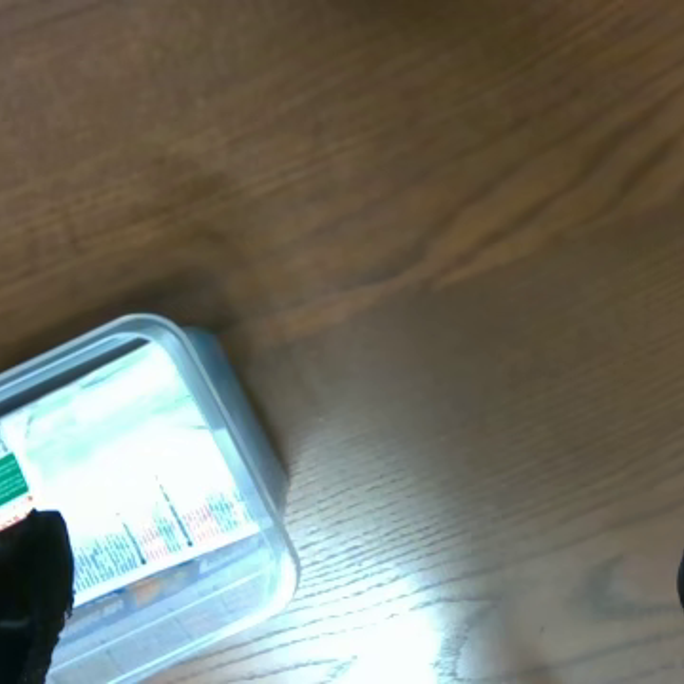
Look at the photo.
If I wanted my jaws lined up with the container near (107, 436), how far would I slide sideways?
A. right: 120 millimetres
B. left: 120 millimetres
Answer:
B.
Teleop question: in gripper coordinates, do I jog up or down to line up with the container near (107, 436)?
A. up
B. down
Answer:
B.
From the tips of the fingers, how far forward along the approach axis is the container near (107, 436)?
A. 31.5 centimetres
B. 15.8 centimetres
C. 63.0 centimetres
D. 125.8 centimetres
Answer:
B.
